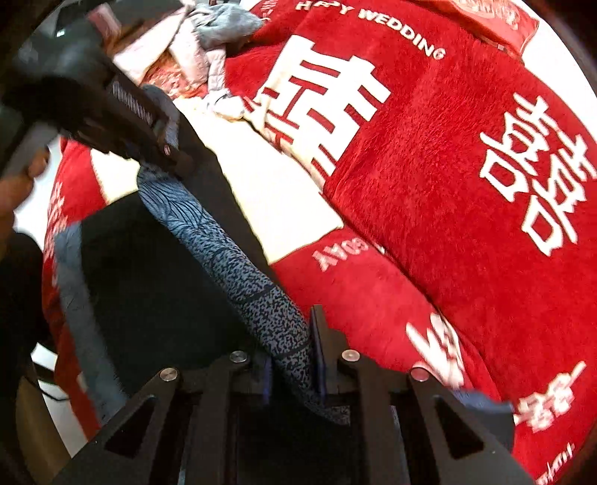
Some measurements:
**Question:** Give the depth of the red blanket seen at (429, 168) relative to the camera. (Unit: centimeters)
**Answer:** Approximately 29.6 cm

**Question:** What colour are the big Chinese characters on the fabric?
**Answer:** White

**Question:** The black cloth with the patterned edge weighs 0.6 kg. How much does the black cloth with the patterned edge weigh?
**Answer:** 0.6 kg

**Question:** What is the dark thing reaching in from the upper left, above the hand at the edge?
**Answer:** A black gripper-like device

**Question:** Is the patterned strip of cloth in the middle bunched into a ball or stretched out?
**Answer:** It is stretched out in a long strip.

